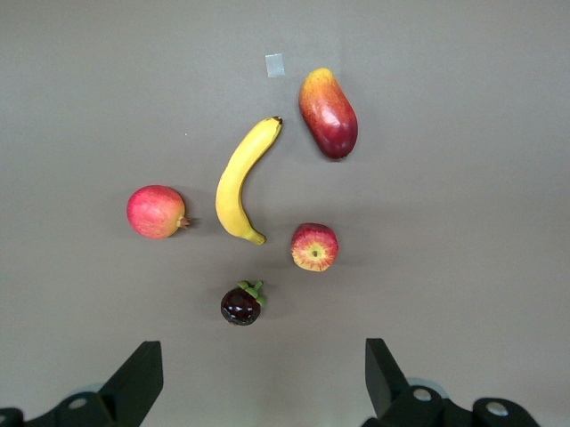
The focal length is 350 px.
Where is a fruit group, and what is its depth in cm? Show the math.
Pixel: (327, 111)
Endpoints: (308, 75), (348, 152)
Span in pixels = sqrt((348 - 308)^2 + (152 - 75)^2) = 87 px
Actual span ≈ 11.5 cm
Distance from the camera = focal length * actual span / span in pixels = 350 * 11.5 / 87 = 46.3 cm
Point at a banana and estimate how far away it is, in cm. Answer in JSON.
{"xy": [260, 138], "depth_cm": 47.8}
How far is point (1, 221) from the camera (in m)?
0.54
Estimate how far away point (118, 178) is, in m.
0.52
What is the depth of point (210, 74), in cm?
48.8
